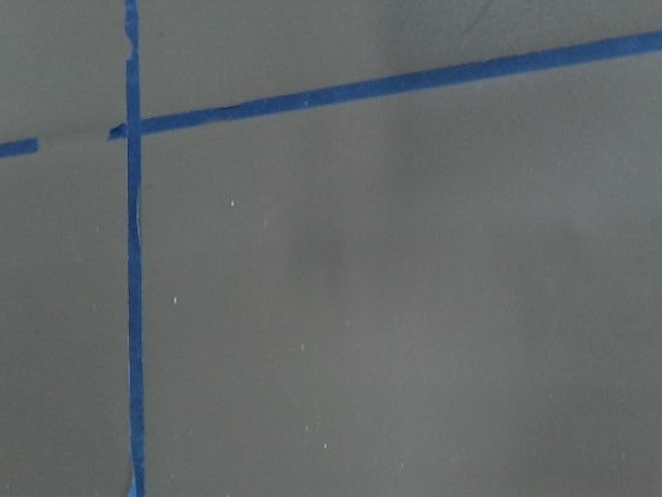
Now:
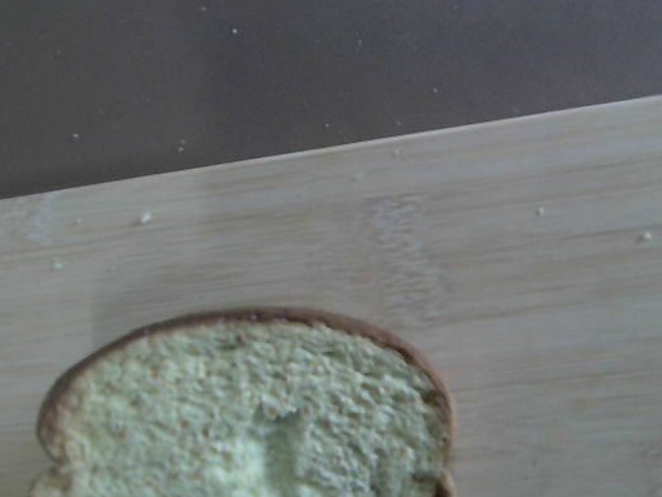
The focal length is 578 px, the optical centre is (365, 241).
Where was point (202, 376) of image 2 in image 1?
out of view
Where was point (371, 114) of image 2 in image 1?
out of view
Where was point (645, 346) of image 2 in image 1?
out of view
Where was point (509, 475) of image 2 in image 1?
out of view
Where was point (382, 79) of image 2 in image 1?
[411, 494]
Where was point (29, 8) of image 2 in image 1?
[198, 412]
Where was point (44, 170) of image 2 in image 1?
out of view
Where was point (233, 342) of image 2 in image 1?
out of view
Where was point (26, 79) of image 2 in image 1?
[195, 458]
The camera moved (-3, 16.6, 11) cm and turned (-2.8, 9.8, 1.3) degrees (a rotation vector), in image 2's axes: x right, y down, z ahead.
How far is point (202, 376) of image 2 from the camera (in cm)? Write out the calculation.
Match in image 1: out of view, so can't triangulate
Depth by eye ≈ 16.2 cm
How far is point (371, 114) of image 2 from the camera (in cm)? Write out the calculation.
Match in image 1: out of view, so can't triangulate
Depth by eye ≈ 18.8 cm
